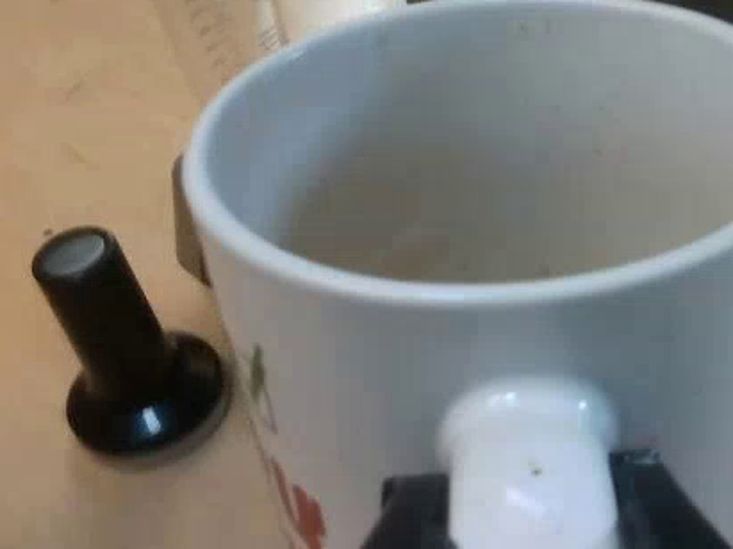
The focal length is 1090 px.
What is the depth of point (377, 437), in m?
0.131
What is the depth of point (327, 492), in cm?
14.3
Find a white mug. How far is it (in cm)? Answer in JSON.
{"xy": [509, 225], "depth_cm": 19.0}
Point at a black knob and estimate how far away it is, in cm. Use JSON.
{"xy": [147, 385], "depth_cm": 34.8}
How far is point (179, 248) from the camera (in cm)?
42.0
